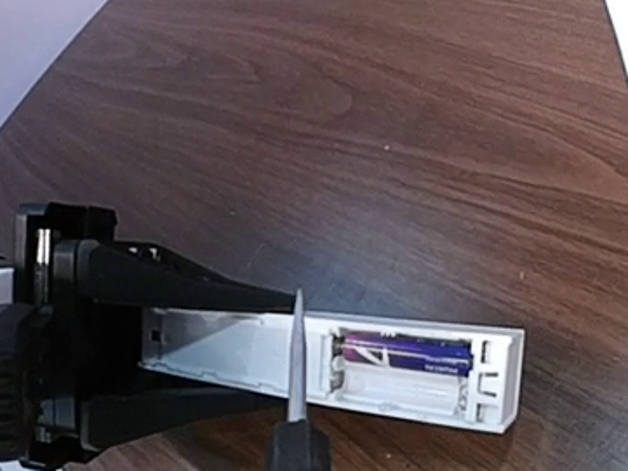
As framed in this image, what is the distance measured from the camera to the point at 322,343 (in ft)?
0.625

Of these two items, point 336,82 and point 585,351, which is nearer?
point 585,351

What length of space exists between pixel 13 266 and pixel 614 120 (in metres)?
0.268

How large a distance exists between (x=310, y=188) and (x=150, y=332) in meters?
0.127

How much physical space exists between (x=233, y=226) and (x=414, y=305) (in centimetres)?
12.3

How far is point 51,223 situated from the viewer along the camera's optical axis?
0.655 feet

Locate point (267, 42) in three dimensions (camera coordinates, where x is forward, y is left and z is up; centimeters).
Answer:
(41.6, 3.3, 14.1)

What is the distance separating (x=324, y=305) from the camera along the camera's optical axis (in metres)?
0.277

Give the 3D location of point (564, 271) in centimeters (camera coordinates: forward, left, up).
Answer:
(23.0, -10.4, -1.4)

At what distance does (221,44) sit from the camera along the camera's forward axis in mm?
445

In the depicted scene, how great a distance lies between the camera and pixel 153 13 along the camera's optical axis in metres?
0.542

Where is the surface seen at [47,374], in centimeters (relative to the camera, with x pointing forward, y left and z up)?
(18.9, 9.4, -4.8)

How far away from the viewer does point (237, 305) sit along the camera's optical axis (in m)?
0.204

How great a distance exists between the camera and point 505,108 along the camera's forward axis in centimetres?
28.7

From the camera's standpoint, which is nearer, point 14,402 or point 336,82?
point 14,402

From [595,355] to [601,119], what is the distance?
11.8cm

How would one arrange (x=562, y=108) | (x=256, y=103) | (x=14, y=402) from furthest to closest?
1. (x=256, y=103)
2. (x=562, y=108)
3. (x=14, y=402)

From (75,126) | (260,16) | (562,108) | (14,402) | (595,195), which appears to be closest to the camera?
(14,402)

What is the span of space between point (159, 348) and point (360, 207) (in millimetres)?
125

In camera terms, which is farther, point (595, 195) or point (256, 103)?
point (256, 103)

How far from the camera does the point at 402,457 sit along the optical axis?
22.1 centimetres

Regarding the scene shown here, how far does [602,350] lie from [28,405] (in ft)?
0.649

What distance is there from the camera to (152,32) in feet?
1.703
